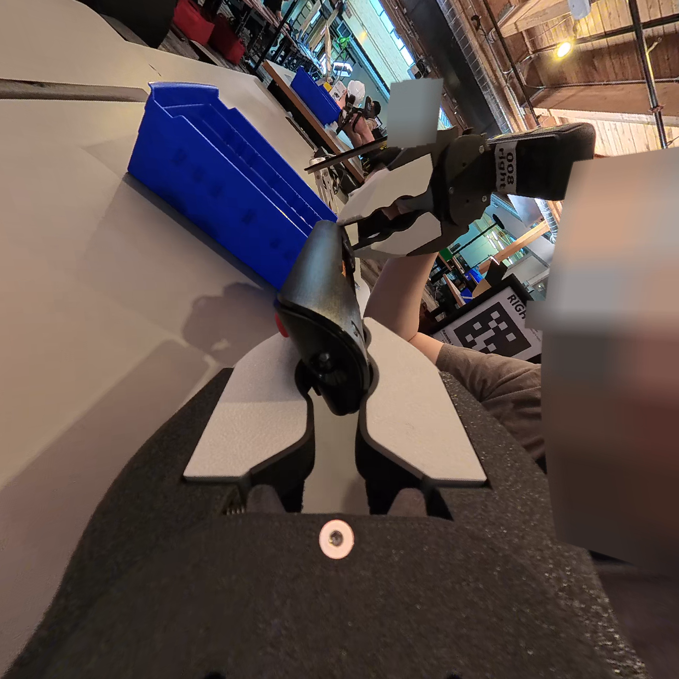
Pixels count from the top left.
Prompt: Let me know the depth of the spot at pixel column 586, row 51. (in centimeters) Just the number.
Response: 345.3

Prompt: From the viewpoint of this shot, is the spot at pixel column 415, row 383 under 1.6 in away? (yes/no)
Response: No.

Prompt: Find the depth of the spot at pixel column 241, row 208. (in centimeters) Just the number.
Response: 36.2

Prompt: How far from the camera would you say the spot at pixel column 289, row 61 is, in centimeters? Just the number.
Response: 495.3

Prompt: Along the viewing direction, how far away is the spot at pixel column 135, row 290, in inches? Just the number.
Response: 10.5

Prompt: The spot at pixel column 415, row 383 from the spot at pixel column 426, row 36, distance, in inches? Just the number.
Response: 255.9

